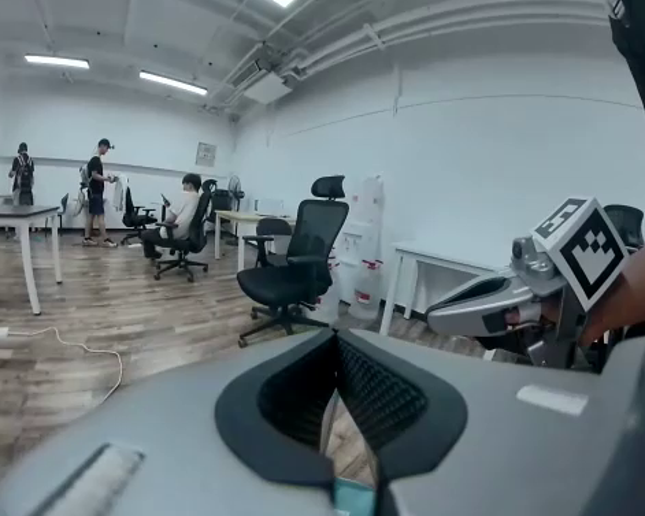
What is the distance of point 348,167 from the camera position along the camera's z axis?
2.259 m

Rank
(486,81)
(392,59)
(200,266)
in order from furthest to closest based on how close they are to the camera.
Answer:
(200,266) > (392,59) > (486,81)

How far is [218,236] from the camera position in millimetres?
2900

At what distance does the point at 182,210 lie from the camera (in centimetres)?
186.4

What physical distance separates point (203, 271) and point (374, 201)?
2182 millimetres

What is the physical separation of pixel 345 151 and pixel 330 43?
164.6 cm

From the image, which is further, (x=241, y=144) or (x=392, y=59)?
(x=241, y=144)

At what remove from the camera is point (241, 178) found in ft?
13.683

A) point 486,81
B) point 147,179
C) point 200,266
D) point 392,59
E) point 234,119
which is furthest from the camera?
point 234,119

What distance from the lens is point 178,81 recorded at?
2.242 m

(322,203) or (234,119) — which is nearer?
(322,203)

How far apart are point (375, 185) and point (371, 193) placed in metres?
0.099

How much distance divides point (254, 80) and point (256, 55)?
0.390 metres

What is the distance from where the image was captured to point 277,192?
10.670ft

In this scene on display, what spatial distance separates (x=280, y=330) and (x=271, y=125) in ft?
11.538

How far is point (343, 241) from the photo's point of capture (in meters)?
2.066

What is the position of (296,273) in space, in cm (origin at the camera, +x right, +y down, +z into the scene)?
(-18.6, 10.9, 148.3)

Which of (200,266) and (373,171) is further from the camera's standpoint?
(200,266)

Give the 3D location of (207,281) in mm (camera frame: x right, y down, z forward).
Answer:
(-1271, 277, 2152)

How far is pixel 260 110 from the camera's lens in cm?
355.5

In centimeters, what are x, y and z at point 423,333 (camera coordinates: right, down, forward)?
(87.0, 67.2, 165.9)

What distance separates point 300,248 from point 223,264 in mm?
1727

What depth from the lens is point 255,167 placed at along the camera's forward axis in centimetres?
372.4
